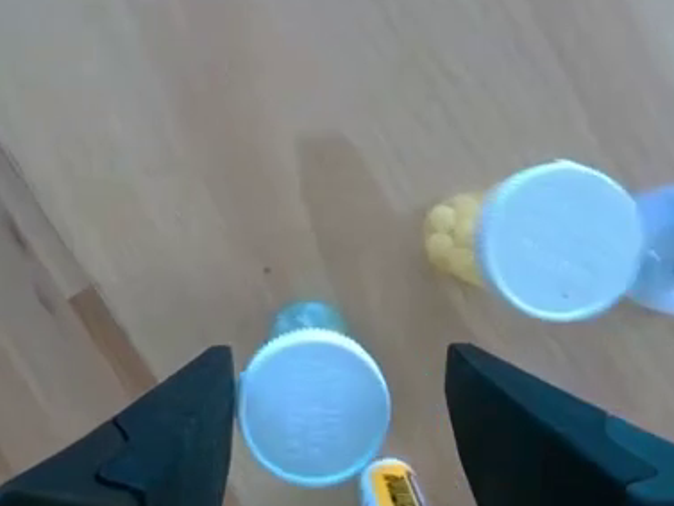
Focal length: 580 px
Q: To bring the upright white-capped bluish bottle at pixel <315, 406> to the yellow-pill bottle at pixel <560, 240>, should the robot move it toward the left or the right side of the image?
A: Right
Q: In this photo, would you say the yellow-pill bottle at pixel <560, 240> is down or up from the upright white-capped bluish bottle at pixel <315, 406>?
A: Up
